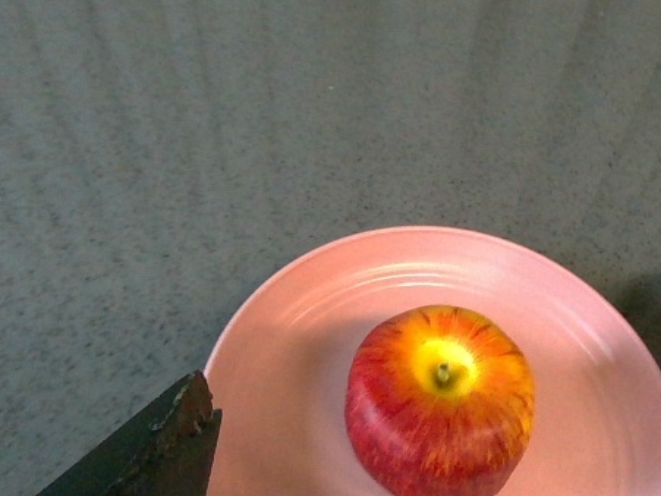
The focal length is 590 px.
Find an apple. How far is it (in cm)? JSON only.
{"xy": [441, 386], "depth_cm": 19.3}
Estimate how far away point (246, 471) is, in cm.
22.3
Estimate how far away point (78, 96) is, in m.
0.391
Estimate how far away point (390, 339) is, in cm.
20.4
